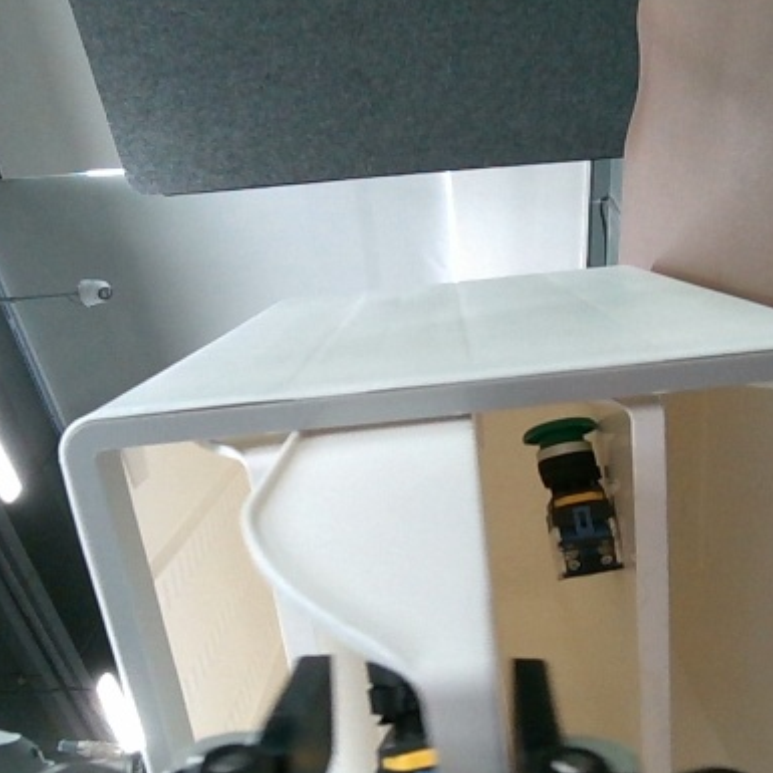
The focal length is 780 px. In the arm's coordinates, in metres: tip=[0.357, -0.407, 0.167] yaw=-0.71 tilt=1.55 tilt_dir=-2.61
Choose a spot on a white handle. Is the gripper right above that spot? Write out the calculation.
White handle: at (442, 609)
Where the gripper would land: right of the picture
Offset right in the picture ≈ -0.024 m
Offset up in the picture ≈ 0.010 m
Picture right, in the arm's axes = (cos(yaw), sin(yaw)) = (cos(-0.71), sin(-0.71)) = (0.758, -0.652)
Picture up, in the arm's axes = (-sin(yaw), cos(yaw)) = (0.652, 0.758)
Move = offset right × picture right + offset up × picture up = -0.024 × (0.758, -0.652) + 0.010 × (0.652, 0.758) = (-0.012, 0.023) m
Target = tip + move = (0.357, -0.407) + (-0.012, 0.023) = (0.345, -0.384) m
Distance to move = √((-0.012)² + 0.023²) = 0.026 m
Lined up (within 0.02 m)? 0.026 ≥ 0.02, so no
